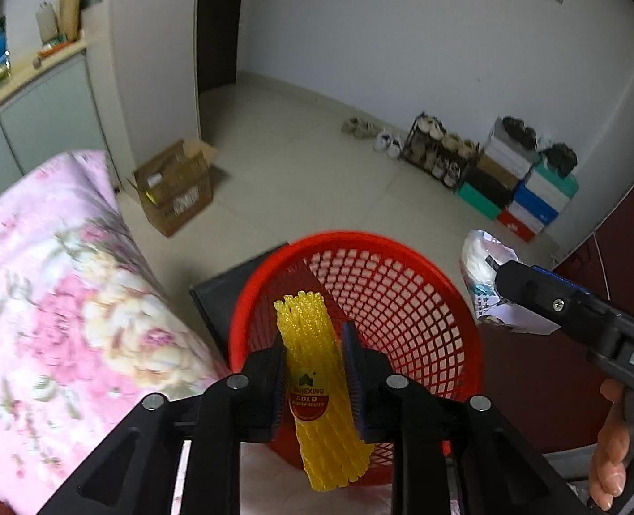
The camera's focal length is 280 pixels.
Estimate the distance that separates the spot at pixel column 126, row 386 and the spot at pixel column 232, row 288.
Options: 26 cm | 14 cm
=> 26 cm
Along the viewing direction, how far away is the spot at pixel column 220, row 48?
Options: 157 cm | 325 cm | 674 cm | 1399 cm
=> 157 cm
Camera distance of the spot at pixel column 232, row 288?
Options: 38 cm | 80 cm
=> 38 cm
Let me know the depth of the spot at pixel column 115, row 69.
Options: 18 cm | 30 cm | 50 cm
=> 50 cm
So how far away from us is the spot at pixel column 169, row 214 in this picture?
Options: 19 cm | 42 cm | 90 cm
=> 90 cm
